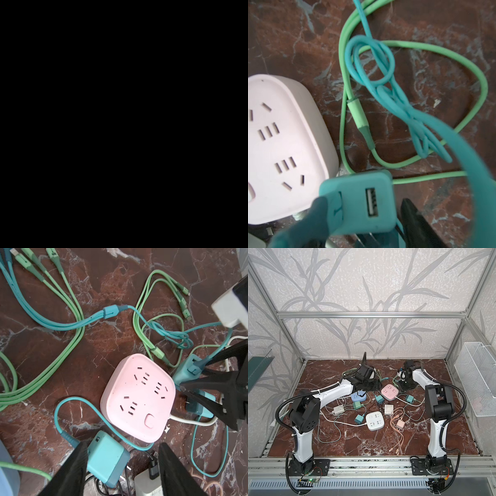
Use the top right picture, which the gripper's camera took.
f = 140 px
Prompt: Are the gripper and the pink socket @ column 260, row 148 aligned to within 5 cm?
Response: no

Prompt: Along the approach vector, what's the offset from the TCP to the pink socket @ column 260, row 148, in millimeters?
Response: Estimated 22 mm.

